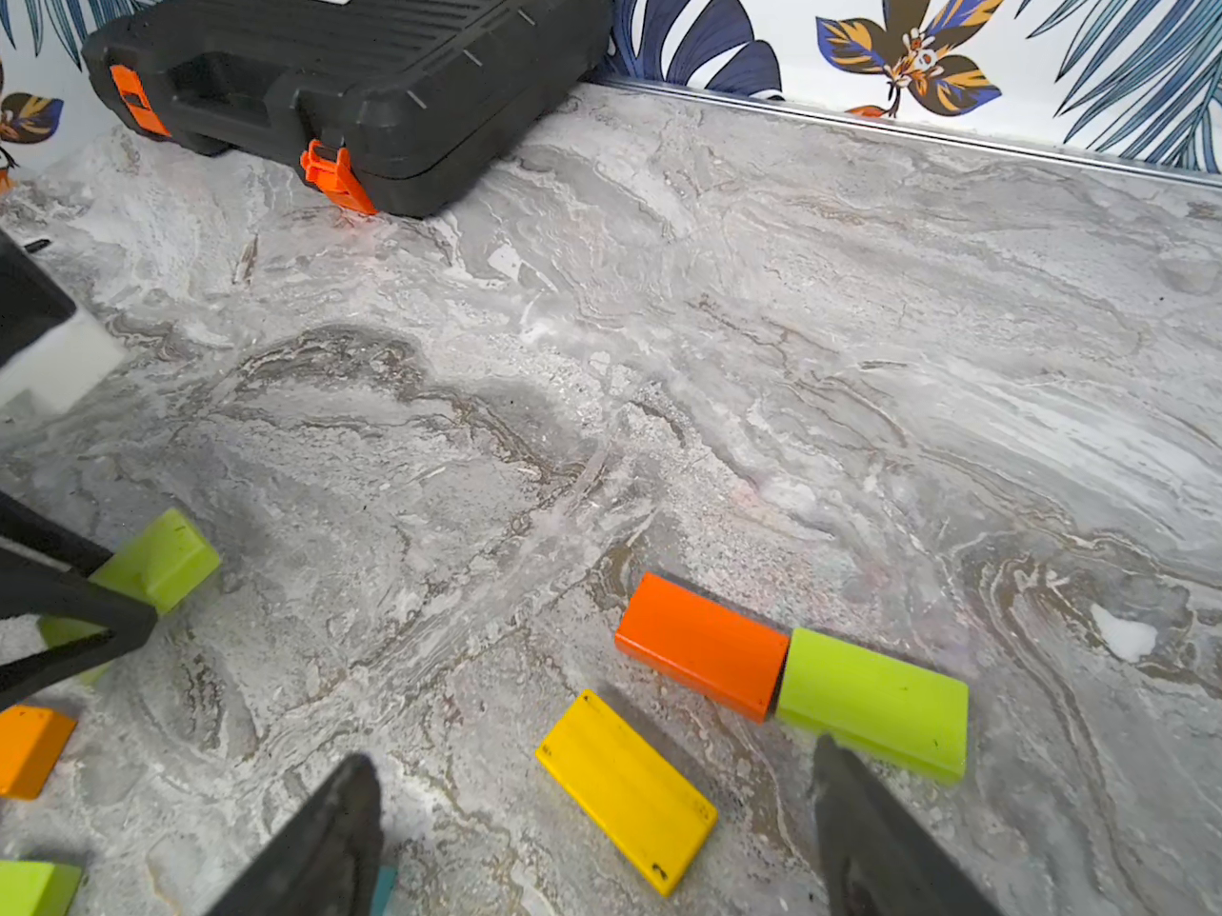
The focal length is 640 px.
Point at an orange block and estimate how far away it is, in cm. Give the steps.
Position in the image: (701, 642)
Endpoints: (628, 607), (779, 682)
Apparent span = sqrt((779 - 628)^2 + (682 - 607)^2) = 169 px
True span: about 6.1 cm
Distance = focal length * true span / apparent span = 640 * 6.1 / 169 = 23.1 cm
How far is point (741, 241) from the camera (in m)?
0.414
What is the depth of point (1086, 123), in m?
0.452
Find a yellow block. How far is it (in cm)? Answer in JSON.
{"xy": [628, 792], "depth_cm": 21.5}
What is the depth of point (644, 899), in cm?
20.9
